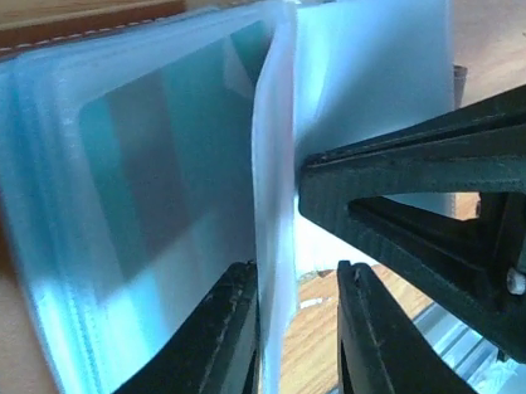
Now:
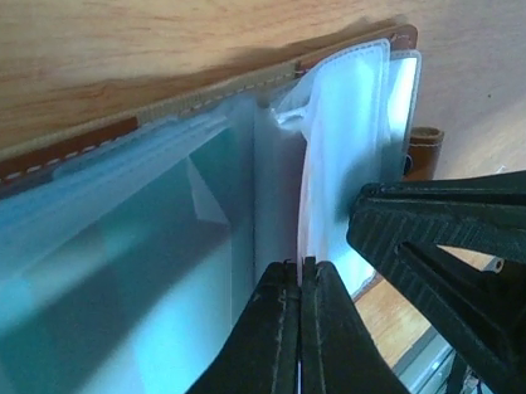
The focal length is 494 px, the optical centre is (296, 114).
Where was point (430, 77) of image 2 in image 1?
[459, 8]
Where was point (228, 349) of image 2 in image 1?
on the gripper
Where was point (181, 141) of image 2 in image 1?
[227, 25]
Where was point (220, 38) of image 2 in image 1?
out of view
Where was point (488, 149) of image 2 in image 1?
hidden
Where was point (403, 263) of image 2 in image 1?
moved
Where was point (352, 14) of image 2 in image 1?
out of view
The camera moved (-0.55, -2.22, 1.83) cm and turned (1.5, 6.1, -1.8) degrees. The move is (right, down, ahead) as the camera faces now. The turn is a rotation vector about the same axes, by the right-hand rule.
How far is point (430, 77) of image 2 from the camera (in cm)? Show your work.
Same point in image 1: (459, 8)
Lens distortion: small
Without the rotation = (459, 8) rotated by (-1.5, -6.1, 1.8) degrees = (405, 28)
Parallax in y = 28 - 77 = -49 px
Pixels from centre = 28 - 114 = -86 px
Depth = (focal length * move down - pixels from centre * move ahead) / parallax = (494 * (-2.22) - (-86) * 1.83) / (-49) = (-1096.68 - (-157.38)) / (-49) = -939.3 / (-49) = 19.2 cm
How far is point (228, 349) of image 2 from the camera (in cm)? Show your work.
Same point in image 1: it moves with the camera, so can't triangulate
Depth by eye ≈ 6.2 cm
